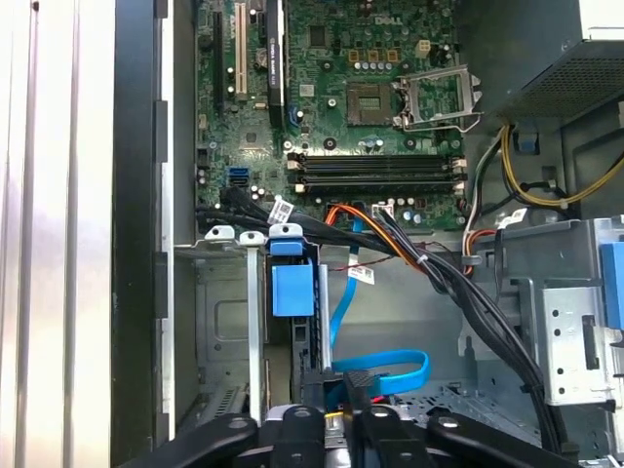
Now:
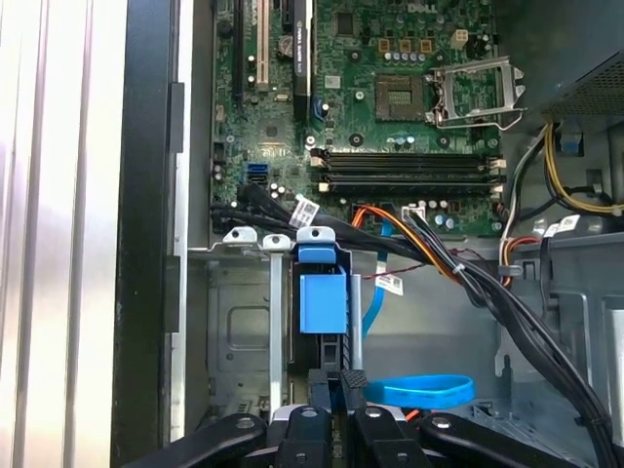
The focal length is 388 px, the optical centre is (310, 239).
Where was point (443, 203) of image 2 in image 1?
[410, 200]
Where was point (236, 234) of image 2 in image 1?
[216, 232]
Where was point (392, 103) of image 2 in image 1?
[362, 109]
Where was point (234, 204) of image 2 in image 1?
[218, 205]
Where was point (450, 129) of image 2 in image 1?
[416, 131]
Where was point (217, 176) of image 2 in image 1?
[202, 181]
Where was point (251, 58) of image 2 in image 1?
[230, 69]
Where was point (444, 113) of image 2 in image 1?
[410, 117]
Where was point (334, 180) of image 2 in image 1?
[310, 182]
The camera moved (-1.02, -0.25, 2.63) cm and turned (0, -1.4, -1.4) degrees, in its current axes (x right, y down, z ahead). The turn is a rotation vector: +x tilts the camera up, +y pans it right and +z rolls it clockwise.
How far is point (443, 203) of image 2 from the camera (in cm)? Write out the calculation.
Match in image 1: (410, 200)
Lens distortion: small
Without the rotation = (410, 200) rotated by (0, 1.4, 1.4) degrees = (421, 202)
Disparity in x = 421 - 443 = -22 px
Pixels from centre = 421 - 310 = 111 px
Depth = (focal length * move right - pixels from centre * move ahead) / disparity = (388 * (-1.02) - 111 * 2.63) / (-22) = (-395.76 - 291.93) / (-22) = -687.69 / (-22) = 31.3 cm
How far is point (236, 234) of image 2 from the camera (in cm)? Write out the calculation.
Match in image 1: (216, 232)
Lens distortion: small
Without the rotation = (216, 232) rotated by (0, 1.4, 1.4) degrees = (226, 230)
Disparity in x = 226 - 236 = -10 px
Pixels from centre = 226 - 310 = -84 px
Depth = (focal length * move right - pixels from centre * move ahead) / disparity = (388 * (-1.02) - (-84) * 2.63) / (-10) = (-395.76 - (-220.92)) / (-10) = -174.84 / (-10) = 17.5 cm
